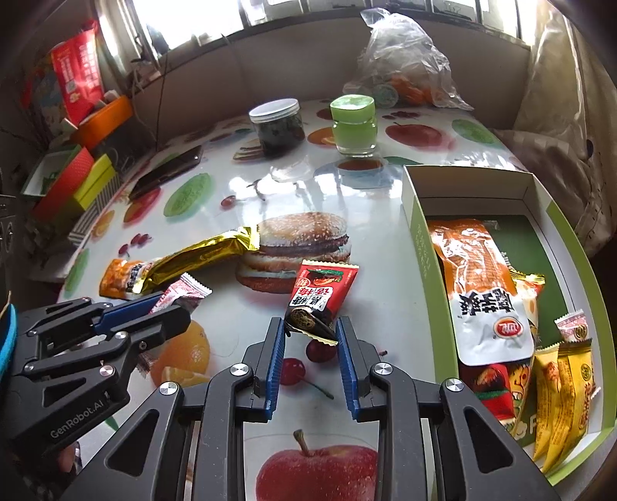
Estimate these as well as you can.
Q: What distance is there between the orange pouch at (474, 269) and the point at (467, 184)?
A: Approximately 9.4 centimeters.
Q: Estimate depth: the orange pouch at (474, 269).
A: Estimated at 12.4 centimeters.
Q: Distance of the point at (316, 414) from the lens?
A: Somewhere near 11.6 centimeters.
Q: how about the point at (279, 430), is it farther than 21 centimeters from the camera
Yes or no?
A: No.
